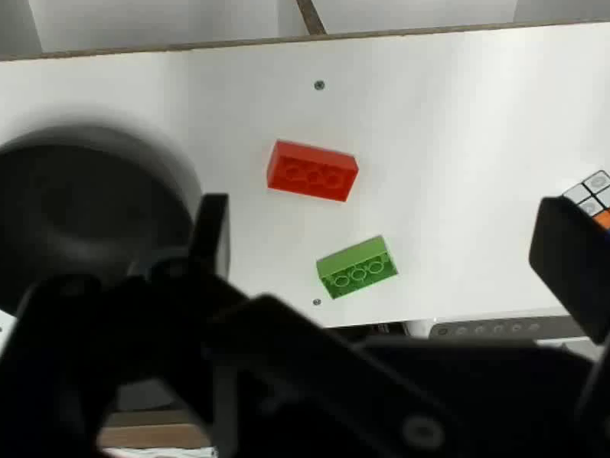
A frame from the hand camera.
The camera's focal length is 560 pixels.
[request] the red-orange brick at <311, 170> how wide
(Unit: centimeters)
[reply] 4 cm
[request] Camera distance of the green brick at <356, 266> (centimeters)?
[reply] 50 cm
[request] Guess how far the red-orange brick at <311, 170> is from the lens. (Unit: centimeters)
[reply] 43 cm
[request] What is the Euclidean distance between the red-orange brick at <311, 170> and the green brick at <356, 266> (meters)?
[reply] 0.12 m
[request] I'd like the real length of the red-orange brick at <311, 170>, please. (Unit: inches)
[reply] 3 in
